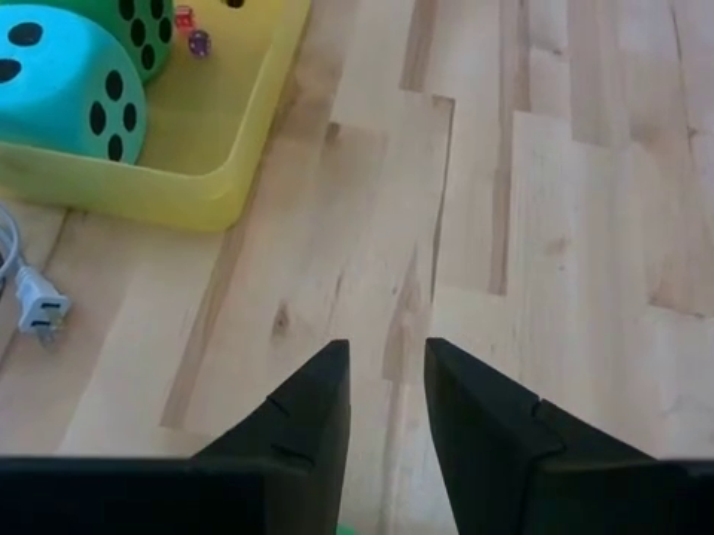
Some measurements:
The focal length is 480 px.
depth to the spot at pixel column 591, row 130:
353 mm
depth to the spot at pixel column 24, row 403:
237 mm
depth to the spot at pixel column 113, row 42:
261 mm
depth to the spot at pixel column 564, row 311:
284 mm
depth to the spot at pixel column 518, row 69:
378 mm
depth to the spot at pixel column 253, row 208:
300 mm
